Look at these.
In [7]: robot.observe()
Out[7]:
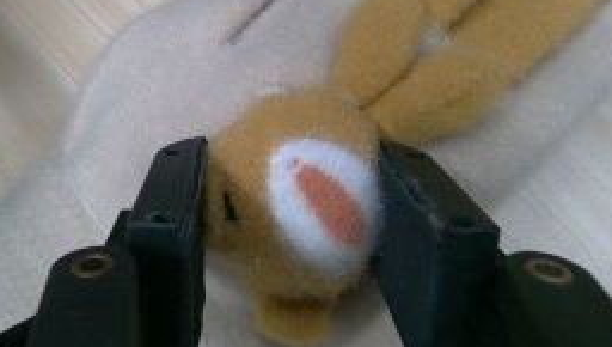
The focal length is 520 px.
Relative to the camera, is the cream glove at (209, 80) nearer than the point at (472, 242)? No.
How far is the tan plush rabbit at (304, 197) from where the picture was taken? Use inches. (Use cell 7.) Depth: 3.2 inches.
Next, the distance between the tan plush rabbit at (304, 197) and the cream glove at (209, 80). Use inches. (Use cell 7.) Approximately 1.5 inches.
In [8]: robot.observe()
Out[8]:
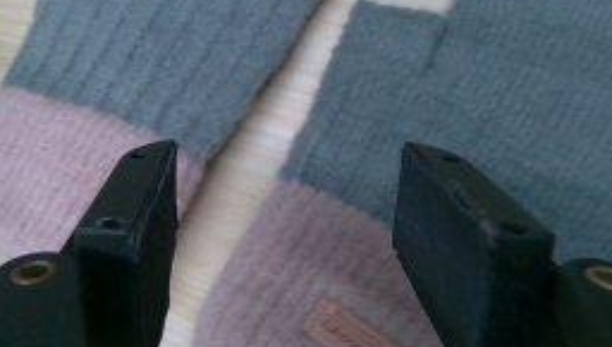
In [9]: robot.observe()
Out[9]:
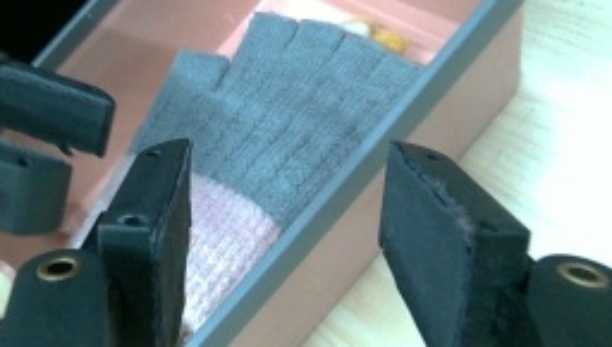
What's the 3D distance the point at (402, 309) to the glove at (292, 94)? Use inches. My estimate is 4.2 inches.
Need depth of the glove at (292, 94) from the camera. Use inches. The camera is 9.1 inches from the glove at (292, 94).
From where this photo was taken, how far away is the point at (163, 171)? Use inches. The depth is 3.3 inches.
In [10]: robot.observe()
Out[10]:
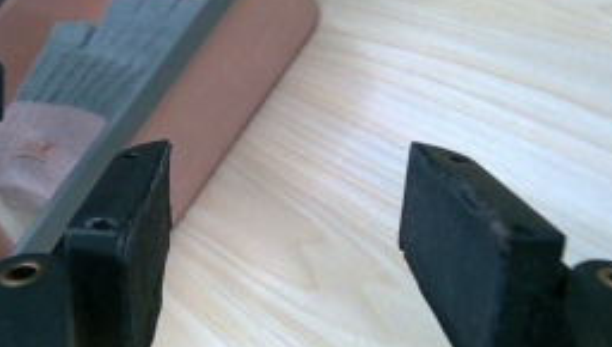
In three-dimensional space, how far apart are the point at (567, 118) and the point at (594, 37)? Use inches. The distance is about 1.7 inches.
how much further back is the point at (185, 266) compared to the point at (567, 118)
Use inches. Approximately 1.6 inches.
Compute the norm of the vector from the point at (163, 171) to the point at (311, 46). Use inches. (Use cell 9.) 6.9 inches or so.
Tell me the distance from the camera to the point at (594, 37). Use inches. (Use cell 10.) Around 10.1 inches.
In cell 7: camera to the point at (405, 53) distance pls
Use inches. It's 3.9 inches away.
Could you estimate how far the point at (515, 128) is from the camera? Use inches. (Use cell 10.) The point at (515, 128) sits about 9.9 inches away.
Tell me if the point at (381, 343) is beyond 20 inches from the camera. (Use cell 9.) No.
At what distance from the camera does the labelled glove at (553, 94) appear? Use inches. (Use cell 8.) It's about 5.7 inches away.
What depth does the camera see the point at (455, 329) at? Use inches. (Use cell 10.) Somewhere near 3.4 inches.
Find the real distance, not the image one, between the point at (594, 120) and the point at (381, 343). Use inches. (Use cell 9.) I'd say 5.3 inches.
